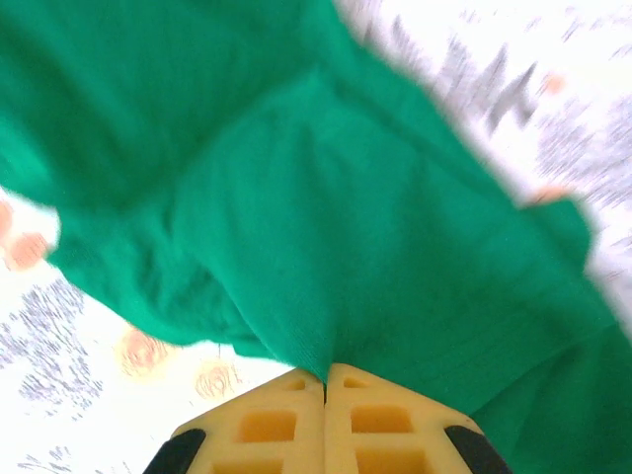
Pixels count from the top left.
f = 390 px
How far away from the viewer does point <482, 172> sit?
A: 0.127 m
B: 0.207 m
B
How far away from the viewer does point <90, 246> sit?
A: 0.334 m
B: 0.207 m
B
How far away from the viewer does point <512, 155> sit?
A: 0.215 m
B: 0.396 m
A
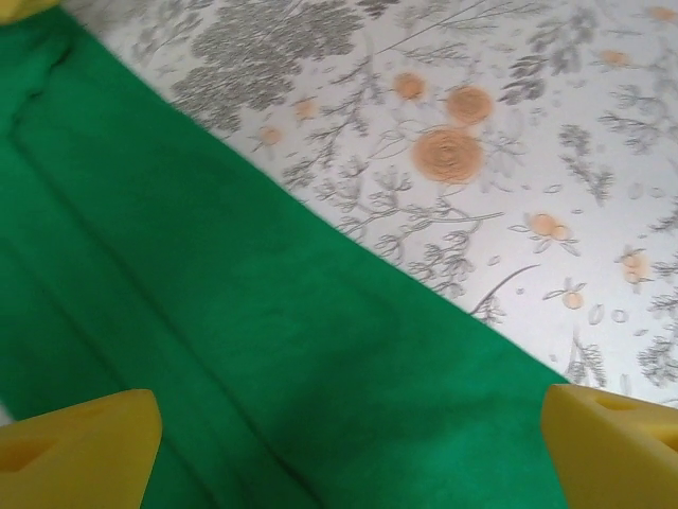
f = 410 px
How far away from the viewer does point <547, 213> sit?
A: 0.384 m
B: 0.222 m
B
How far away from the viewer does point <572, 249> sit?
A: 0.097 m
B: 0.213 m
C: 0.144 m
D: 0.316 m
B
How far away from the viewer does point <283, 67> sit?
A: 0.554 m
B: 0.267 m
B
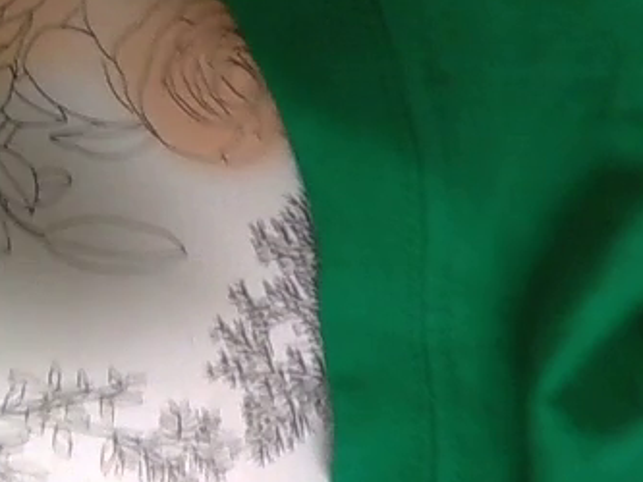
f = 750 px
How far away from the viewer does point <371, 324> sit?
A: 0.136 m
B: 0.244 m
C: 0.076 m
A
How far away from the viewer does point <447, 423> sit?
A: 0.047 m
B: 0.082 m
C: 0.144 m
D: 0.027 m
C
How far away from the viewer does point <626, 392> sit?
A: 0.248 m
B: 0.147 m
B
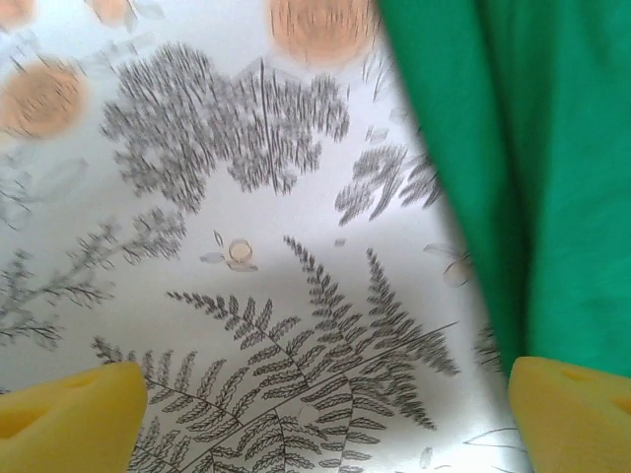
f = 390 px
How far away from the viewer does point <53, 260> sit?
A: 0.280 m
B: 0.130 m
B
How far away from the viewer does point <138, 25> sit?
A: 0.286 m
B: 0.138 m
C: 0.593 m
B
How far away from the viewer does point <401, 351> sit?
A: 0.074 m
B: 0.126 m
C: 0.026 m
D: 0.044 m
B
